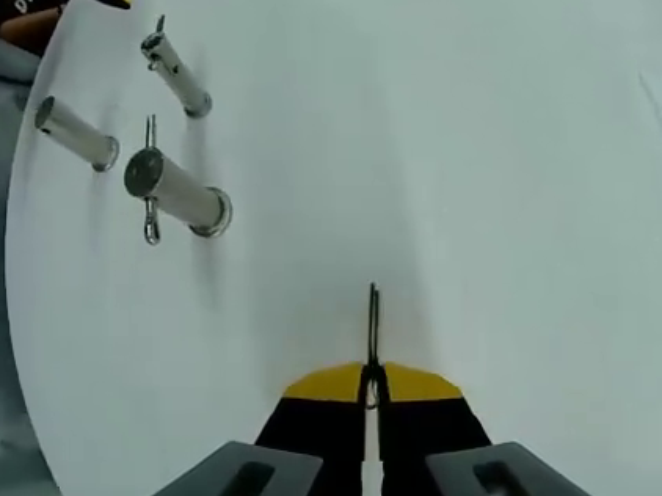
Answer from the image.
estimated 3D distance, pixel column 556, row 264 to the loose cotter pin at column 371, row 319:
10.5 cm
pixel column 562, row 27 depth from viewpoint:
17.3 cm
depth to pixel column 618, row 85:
16.3 cm
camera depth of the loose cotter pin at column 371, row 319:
15.6 cm
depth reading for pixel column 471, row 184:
16.1 cm
